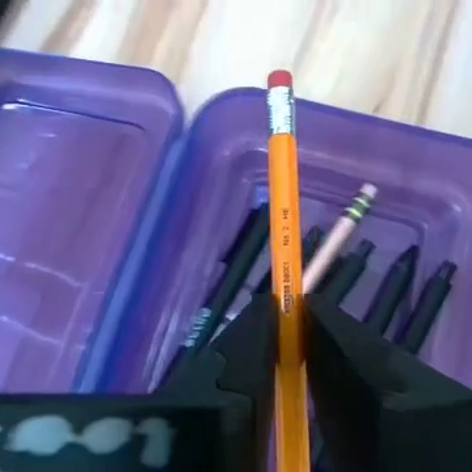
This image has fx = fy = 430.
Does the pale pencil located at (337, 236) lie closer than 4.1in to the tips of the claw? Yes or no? yes
